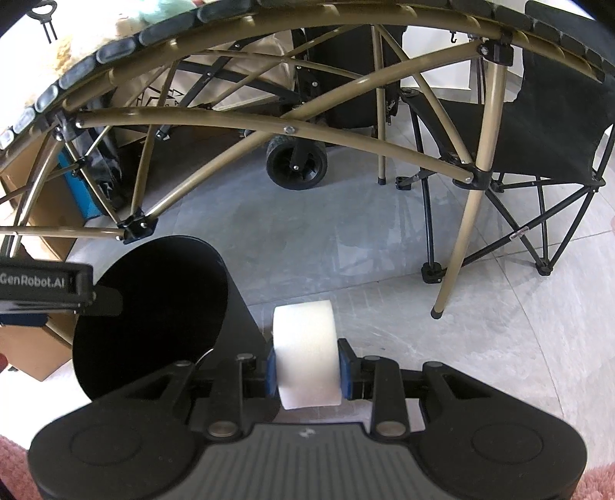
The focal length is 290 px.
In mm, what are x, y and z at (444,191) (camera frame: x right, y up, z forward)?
(385, 240, 720)

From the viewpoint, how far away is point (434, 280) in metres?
0.55

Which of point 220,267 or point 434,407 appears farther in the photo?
point 220,267

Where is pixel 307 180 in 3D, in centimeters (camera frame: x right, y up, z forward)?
(-0.3, 26.5, 76.1)

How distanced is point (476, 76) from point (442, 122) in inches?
50.80

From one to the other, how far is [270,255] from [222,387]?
595 millimetres

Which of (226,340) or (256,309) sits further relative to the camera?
(256,309)

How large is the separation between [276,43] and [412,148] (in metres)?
0.58

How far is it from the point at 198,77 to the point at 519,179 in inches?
39.56

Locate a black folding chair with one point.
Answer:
[538, 127]

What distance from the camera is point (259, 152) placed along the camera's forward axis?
3.200ft

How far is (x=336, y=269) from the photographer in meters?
0.61

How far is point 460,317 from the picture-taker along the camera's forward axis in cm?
49.9

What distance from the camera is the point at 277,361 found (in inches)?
4.67

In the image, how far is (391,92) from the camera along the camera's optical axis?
29.51 inches

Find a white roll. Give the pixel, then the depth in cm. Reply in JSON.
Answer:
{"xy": [306, 350], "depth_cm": 11.9}

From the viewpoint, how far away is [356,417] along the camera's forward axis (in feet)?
1.39

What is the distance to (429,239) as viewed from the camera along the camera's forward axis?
55.6 cm

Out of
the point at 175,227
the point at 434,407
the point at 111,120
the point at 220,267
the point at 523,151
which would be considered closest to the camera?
the point at 434,407
